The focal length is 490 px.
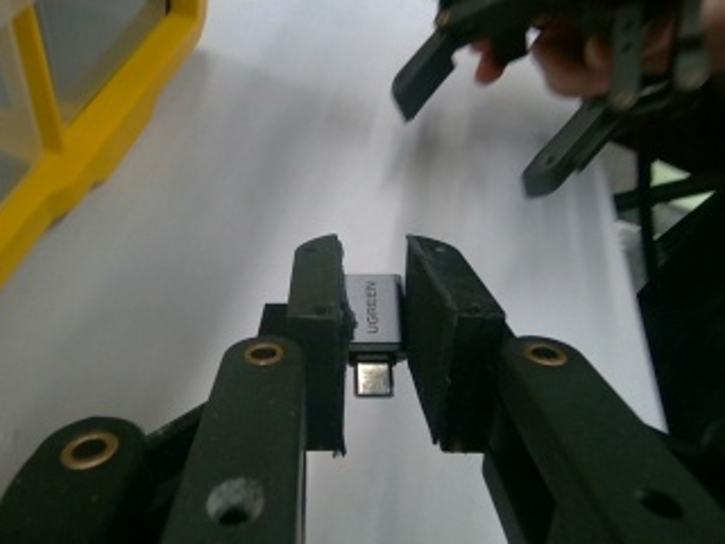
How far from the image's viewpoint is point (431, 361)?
86mm

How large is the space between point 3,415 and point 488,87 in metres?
0.332

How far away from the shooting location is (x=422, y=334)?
0.090 metres

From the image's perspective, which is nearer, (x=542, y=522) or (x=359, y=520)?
(x=542, y=522)

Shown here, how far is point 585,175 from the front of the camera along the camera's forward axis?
32.0 centimetres

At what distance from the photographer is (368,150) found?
275mm

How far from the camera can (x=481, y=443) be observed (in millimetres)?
85

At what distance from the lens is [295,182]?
0.246 m

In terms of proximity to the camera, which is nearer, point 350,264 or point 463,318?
point 463,318

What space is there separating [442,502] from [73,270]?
0.164m

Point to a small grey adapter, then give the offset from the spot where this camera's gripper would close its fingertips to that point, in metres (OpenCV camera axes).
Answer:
(374, 325), offset (0.002, 0.008, -0.016)

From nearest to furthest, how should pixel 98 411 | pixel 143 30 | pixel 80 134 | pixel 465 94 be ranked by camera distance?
1. pixel 98 411
2. pixel 80 134
3. pixel 143 30
4. pixel 465 94

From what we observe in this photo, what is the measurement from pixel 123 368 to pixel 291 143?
0.145 m

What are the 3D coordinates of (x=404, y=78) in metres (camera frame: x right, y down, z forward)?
(0.020, -0.095, 0.243)

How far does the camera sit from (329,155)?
0.264 metres

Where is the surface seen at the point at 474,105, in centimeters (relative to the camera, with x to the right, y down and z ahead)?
(7.3, -11.0, 33.0)

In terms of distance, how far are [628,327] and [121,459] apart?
258 mm

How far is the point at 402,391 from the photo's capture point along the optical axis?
0.653 feet
